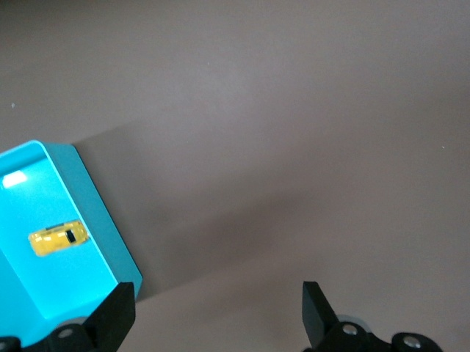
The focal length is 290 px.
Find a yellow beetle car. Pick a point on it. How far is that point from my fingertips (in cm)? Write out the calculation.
Where the fingertips would meet: pixel (219, 286), depth ≈ 16.4 cm
Yellow beetle car: pixel (62, 236), depth ≈ 52.0 cm
Ahead = object depth - fingertip depth = 52.0 - 16.4 = 35.6 cm
Right of the fingertips ≈ -31.1 cm
Down from the fingertips ≈ 4.4 cm
Total distance = sqrt(ahead^2 + right^2 + down^2) = sqrt(35.6^2 + (-31.1)^2 + 4.4^2) = 47.5 cm
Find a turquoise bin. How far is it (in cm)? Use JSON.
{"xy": [48, 190], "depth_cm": 53.3}
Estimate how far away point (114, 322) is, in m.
0.126
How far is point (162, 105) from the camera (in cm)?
51.1
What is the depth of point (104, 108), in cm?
50.8
